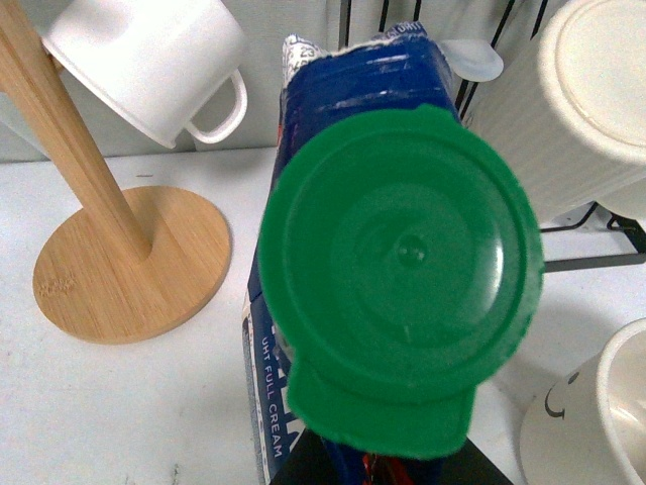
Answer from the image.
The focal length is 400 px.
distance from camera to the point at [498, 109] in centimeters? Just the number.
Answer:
18.5
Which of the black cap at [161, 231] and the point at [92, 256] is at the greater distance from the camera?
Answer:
no black cap in view
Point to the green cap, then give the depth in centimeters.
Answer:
[399, 277], 5.5 cm
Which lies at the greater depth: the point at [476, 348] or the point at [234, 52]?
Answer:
point at [234, 52]
